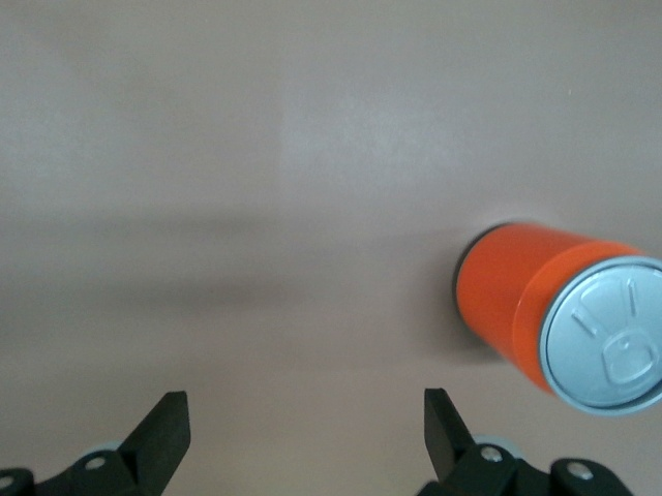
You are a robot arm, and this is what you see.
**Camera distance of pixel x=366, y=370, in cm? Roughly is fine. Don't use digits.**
Fifty-nine centimetres

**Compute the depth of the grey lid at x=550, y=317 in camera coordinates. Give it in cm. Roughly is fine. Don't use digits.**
Thirty-eight centimetres

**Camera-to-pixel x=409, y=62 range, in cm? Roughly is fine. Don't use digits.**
Fifty-two centimetres

